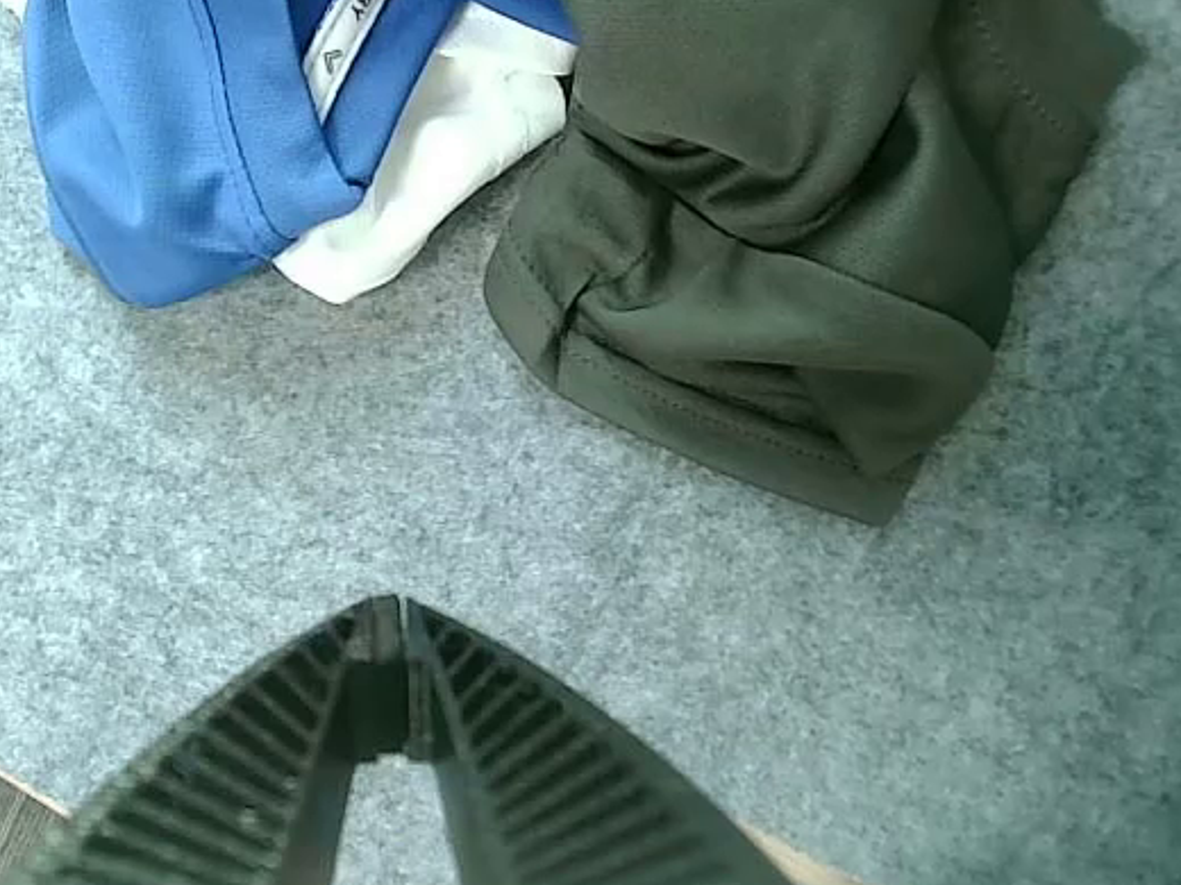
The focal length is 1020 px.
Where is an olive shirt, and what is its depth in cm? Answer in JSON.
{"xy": [839, 105], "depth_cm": 19.0}
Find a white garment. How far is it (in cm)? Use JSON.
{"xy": [487, 105], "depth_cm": 23.5}
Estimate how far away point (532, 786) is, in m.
0.093
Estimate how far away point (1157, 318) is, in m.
0.227
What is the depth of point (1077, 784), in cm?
23.2
